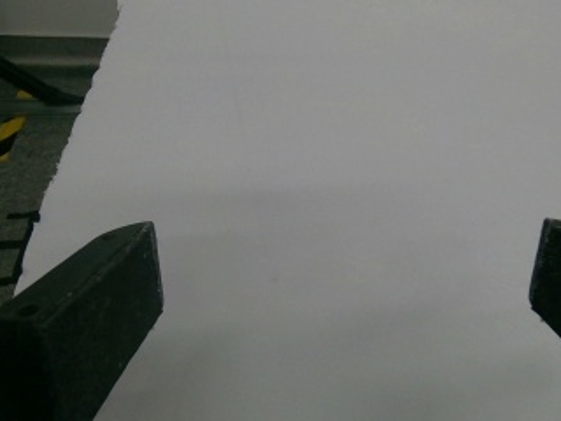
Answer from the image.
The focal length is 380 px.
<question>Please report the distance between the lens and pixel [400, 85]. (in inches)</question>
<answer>Approximately 11.3 inches.</answer>
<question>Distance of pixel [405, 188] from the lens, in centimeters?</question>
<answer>22.0 centimeters from the camera.</answer>
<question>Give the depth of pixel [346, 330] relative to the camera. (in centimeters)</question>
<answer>Somewhere near 16.7 centimeters.</answer>
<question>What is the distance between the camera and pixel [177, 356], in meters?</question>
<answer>The camera is 0.157 meters from pixel [177, 356].</answer>
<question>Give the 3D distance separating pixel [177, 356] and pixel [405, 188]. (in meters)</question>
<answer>It's about 0.150 meters.</answer>
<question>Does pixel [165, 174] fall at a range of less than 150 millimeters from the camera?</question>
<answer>no</answer>
